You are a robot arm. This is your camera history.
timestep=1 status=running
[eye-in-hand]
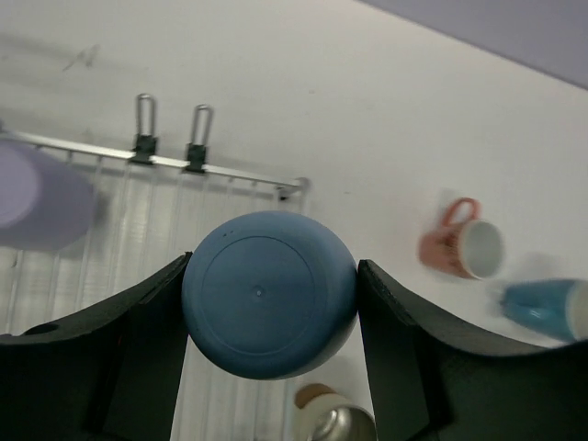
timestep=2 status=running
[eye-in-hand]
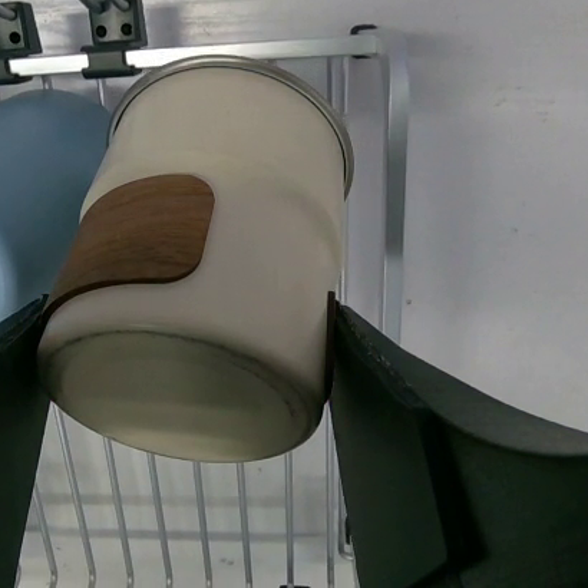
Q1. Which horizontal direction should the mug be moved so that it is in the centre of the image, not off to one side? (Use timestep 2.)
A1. Right

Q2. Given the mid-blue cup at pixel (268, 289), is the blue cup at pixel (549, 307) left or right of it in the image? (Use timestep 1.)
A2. Right

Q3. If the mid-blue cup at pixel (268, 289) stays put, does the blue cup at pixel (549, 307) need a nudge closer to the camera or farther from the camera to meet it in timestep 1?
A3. Closer

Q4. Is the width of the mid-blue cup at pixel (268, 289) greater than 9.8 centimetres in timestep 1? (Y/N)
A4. N

